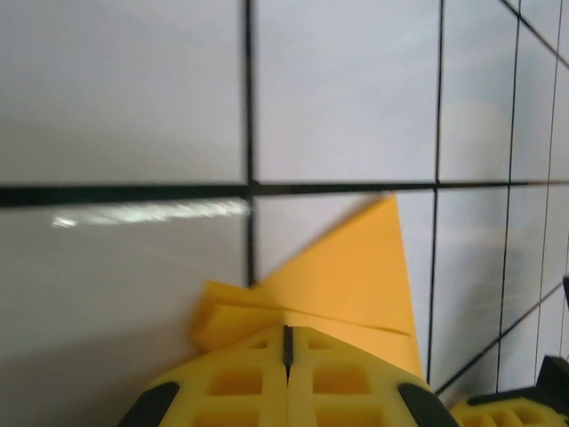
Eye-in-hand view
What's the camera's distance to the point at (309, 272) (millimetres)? 103 mm.
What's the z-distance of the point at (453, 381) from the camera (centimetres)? 18.2 cm.
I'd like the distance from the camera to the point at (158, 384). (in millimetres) 64 mm.
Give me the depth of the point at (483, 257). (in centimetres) 19.7 cm.
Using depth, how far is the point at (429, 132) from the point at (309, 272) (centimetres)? 8.5 cm.
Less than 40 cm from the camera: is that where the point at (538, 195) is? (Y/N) Y.
